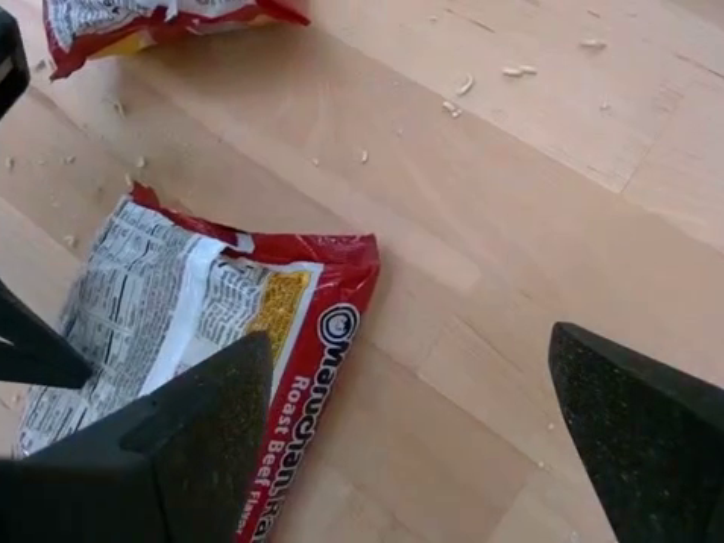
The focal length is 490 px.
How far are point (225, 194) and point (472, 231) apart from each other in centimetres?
10.3

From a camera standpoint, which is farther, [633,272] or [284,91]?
[284,91]

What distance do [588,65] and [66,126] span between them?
227 mm

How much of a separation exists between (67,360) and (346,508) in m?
0.12

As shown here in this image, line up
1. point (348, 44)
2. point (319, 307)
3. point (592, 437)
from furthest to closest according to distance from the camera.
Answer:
point (348, 44) > point (319, 307) > point (592, 437)

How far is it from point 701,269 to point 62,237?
0.26 m

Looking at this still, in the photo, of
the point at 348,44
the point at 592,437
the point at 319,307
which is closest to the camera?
the point at 592,437

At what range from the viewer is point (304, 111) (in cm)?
20.3

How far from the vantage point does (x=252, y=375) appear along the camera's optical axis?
0.296 feet

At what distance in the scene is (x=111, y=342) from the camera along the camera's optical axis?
18.1 cm

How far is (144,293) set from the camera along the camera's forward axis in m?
0.18

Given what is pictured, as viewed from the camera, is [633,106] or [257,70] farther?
[257,70]

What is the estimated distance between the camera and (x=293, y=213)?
0.20 metres

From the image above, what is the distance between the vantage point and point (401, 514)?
0.18 m

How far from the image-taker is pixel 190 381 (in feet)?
0.26

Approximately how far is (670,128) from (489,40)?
0.239 ft

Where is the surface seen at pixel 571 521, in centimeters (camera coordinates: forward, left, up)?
(16.5, -7.1, -8.5)

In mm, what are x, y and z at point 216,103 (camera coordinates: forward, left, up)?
(213, 63, 72)

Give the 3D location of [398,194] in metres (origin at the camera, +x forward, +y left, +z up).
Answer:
(0.191, -0.014, 0.030)

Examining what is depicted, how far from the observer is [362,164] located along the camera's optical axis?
7.68 inches

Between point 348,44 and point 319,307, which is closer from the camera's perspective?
point 319,307

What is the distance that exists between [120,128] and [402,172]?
132mm

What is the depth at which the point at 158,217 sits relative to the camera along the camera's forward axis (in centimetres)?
18.5
